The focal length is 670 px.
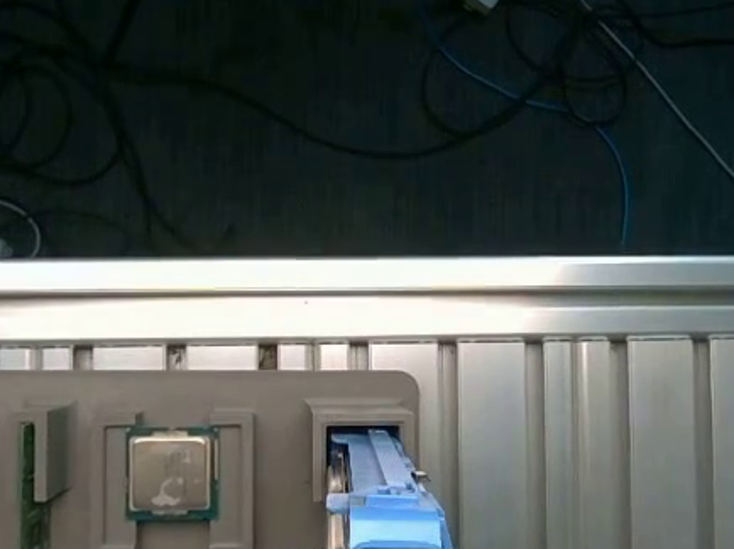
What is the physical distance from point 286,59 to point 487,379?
3.182 ft

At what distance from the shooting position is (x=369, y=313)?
0.975ft

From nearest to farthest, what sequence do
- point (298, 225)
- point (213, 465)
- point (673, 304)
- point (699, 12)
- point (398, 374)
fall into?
point (213, 465)
point (398, 374)
point (673, 304)
point (298, 225)
point (699, 12)

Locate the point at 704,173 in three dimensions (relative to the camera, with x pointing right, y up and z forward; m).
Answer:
(0.593, 0.177, 1.203)

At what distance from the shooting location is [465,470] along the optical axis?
0.292m

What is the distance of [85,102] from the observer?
3.675 ft

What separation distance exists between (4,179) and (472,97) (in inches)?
31.40

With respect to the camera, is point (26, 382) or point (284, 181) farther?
point (284, 181)

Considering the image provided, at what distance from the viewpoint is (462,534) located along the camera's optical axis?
282 millimetres

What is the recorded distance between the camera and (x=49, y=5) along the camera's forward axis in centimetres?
113.5

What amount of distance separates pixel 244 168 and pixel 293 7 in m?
0.289

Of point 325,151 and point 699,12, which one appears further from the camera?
point 699,12

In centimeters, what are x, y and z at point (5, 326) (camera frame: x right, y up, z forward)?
(-15.5, -2.2, 28.2)

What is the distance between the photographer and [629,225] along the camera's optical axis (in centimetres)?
118.3

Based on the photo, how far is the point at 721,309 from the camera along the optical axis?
312 mm

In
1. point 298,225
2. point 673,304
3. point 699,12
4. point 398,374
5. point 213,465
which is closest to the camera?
point 213,465

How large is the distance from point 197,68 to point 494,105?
510 millimetres

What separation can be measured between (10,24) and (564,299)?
3.775ft

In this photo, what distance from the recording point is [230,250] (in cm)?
111.2

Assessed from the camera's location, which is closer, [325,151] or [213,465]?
[213,465]

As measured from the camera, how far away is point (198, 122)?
3.713ft

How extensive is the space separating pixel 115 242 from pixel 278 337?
89.2 cm

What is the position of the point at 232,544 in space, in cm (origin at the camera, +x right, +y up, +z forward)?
(-5.5, -11.0, 26.3)
